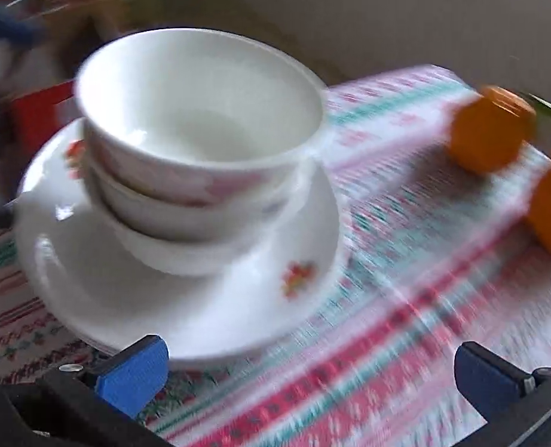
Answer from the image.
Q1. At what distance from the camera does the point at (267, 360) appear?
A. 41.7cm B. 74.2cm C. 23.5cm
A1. C. 23.5cm

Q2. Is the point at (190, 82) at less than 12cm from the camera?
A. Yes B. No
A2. B. No

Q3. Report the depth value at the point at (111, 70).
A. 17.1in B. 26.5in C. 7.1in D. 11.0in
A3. C. 7.1in

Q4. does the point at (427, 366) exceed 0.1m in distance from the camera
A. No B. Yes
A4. B. Yes

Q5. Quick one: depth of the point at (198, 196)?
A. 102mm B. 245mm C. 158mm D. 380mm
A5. C. 158mm

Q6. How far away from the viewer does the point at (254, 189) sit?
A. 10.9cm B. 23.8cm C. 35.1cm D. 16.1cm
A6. D. 16.1cm

